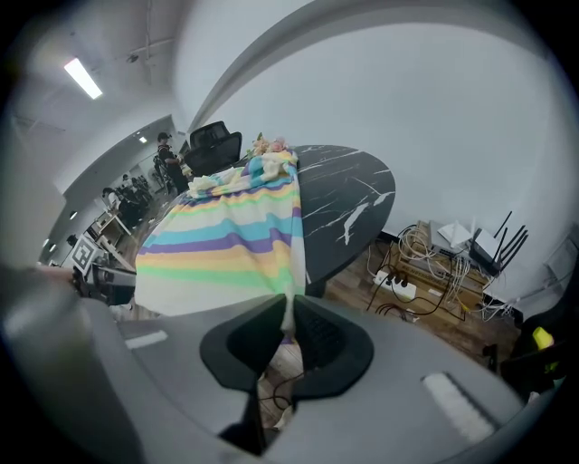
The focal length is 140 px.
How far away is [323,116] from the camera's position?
71.5cm

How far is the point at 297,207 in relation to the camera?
0.703 feet

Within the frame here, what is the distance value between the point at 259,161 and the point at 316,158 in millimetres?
201

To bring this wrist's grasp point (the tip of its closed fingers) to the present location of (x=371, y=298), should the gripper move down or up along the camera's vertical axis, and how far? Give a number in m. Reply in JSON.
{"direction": "down", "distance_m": 0.363}

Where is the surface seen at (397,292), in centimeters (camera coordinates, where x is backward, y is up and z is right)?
(-55.4, -33.0, 53.3)

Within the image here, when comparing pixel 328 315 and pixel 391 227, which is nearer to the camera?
pixel 328 315

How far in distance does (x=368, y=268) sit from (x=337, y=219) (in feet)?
2.708

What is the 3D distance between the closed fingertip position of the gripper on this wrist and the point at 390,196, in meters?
0.226

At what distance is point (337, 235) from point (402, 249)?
27.81 inches

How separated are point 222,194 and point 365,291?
872 mm

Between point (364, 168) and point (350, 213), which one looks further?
point (364, 168)

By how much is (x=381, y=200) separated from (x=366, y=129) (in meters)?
0.694

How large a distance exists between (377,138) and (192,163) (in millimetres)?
1302

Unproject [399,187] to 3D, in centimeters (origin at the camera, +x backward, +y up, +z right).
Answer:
(-66.4, 23.6, 62.6)

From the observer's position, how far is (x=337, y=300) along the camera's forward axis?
72.5 centimetres

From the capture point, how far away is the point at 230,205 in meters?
0.282

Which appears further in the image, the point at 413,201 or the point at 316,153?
the point at 413,201

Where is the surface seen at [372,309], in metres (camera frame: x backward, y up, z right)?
(-0.637, -0.462, 0.448)

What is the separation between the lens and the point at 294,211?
0.208 metres

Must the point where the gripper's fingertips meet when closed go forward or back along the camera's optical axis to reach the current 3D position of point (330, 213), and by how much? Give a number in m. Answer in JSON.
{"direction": "forward", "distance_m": 0.092}

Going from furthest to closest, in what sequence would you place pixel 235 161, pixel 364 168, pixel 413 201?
pixel 235 161 > pixel 413 201 > pixel 364 168

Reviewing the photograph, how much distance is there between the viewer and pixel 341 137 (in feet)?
2.405

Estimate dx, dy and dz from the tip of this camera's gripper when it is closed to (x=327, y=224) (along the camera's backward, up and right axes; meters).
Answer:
(-0.077, 0.057, 0.054)

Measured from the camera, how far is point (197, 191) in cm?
34.1

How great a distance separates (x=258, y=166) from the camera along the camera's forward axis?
1.106 feet

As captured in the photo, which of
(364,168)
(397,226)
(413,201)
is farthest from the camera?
(397,226)

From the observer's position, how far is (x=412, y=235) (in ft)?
1.911
